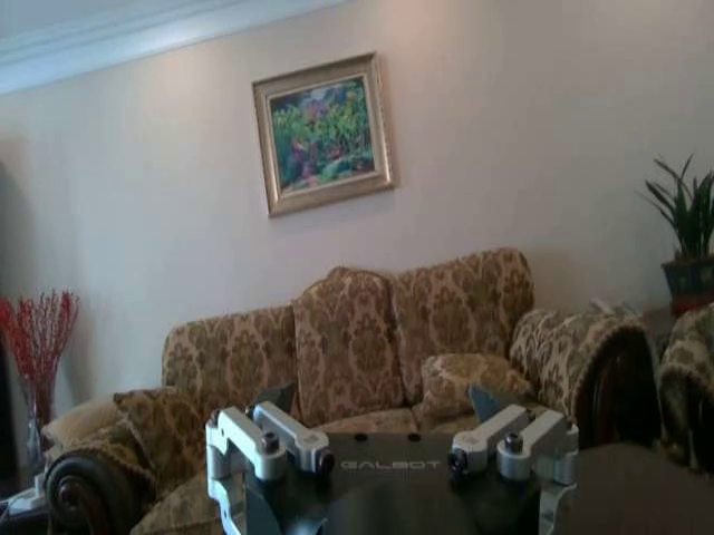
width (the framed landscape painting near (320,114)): 0.8 meters.
